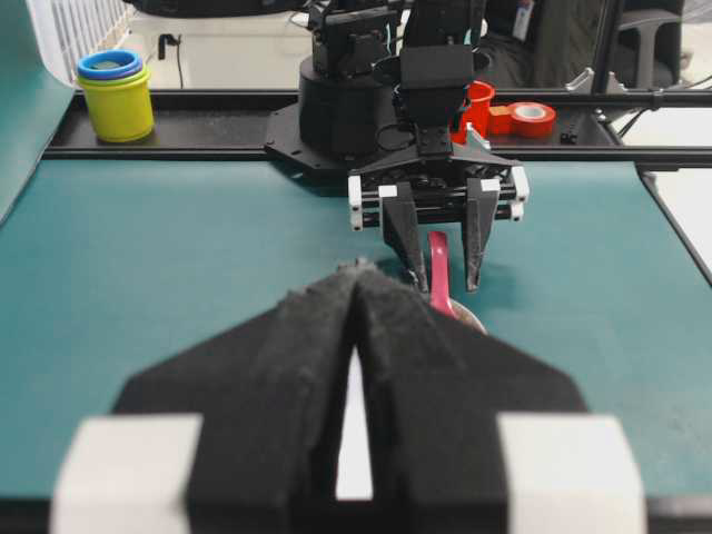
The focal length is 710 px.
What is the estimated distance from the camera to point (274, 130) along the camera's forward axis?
2.567 ft

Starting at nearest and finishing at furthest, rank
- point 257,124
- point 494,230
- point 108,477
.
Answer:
1. point 108,477
2. point 494,230
3. point 257,124

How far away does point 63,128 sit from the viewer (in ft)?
2.594

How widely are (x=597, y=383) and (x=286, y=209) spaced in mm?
327

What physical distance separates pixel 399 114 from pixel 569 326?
21.6cm

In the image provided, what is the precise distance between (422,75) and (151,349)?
28.5 centimetres

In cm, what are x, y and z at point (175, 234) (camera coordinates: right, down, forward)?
(-15.3, -2.6, 64.6)

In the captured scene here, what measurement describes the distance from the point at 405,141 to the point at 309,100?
107 mm

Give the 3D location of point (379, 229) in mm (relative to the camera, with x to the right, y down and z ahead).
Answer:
(34, -30, 651)

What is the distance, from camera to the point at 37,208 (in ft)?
2.213

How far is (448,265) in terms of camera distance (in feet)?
1.991

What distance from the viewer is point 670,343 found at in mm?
537

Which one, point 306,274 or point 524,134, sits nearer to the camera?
point 306,274

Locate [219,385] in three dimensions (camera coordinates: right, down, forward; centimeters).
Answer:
(-1.2, 1.2, 6.7)

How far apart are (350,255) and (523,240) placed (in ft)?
0.517

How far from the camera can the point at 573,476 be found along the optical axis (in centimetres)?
5.6

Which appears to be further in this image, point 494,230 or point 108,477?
point 494,230

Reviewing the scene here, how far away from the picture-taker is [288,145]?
29.66 inches

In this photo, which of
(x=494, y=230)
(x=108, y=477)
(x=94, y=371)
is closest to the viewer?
(x=108, y=477)

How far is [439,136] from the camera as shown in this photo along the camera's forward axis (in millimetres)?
548

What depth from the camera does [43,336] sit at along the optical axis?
21.09 inches

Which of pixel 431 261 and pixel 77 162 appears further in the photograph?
pixel 77 162

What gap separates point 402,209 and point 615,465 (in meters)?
0.477
